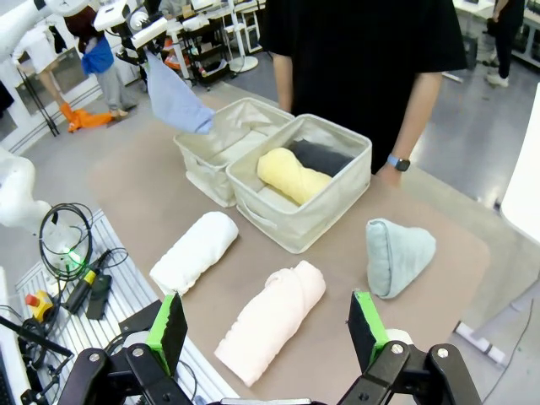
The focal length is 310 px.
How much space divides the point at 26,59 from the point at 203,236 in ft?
13.171

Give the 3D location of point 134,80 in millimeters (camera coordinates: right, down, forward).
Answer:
(-1901, -1801, 3751)

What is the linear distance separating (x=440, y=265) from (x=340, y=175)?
293 millimetres

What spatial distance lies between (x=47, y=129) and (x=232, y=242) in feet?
13.643

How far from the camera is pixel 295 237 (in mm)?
610

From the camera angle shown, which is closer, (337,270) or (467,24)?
(337,270)

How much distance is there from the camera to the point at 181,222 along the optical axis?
2.526 ft

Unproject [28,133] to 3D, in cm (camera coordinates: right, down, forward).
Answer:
(-328.3, -102.4, 314.3)

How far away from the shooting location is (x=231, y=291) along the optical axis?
62.7 cm

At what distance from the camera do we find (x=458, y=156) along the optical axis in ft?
6.567

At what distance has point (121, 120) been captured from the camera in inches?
119.44

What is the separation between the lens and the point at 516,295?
1285 millimetres

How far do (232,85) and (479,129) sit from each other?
8.101 ft

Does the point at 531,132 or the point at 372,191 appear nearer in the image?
the point at 372,191

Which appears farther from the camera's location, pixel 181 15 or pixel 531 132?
pixel 181 15

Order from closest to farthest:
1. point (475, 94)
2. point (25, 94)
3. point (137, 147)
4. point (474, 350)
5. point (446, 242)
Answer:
point (446, 242) < point (137, 147) < point (474, 350) < point (475, 94) < point (25, 94)

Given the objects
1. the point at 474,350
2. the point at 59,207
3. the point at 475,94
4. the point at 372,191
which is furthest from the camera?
the point at 475,94

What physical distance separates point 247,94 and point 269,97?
22.9cm

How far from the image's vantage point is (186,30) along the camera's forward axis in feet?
8.855

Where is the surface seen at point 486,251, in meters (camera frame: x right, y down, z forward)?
(0.496, 0.098, 0.579)

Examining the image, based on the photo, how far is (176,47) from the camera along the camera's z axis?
2841 mm

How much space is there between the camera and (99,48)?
2368 mm

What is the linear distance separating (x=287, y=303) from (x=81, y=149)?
318.7cm
